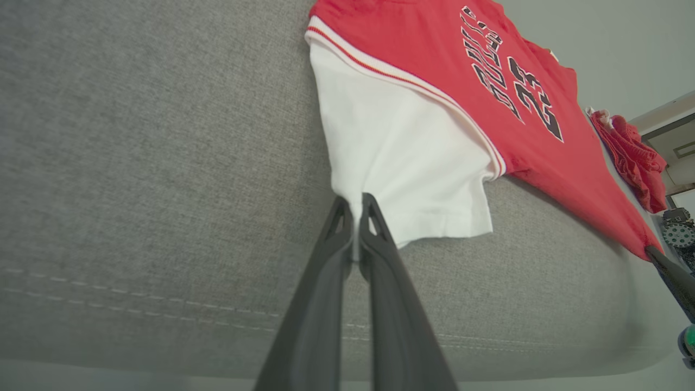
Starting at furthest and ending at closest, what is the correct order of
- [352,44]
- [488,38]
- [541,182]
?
1. [488,38]
2. [541,182]
3. [352,44]

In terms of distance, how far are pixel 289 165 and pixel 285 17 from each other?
8.7 centimetres

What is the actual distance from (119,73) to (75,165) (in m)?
0.039

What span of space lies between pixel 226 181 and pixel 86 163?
0.046 m

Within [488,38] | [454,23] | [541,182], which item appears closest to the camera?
[541,182]

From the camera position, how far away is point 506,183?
0.201 meters

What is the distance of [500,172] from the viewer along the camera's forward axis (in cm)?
17.9

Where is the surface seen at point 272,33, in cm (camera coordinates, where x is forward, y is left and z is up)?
(13.8, 3.9, 8.1)

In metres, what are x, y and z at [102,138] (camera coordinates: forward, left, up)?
(0.092, 0.088, 0.018)

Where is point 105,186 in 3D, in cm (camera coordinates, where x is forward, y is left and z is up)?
(9.1, 8.5, 0.0)

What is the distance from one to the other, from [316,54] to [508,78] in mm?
220

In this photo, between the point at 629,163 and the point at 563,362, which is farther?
the point at 629,163

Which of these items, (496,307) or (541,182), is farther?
(541,182)

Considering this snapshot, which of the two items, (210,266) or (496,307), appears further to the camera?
(496,307)

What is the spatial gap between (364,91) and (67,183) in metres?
0.133

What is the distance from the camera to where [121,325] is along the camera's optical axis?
0.089m

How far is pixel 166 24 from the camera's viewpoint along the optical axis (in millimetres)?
112

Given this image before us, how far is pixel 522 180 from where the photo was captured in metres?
0.213

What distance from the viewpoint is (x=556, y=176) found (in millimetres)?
215

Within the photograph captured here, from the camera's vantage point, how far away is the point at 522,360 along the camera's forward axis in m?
0.191

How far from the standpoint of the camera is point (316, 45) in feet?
0.482

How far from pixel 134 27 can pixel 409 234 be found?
0.513 ft

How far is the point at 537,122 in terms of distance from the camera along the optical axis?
0.260 meters
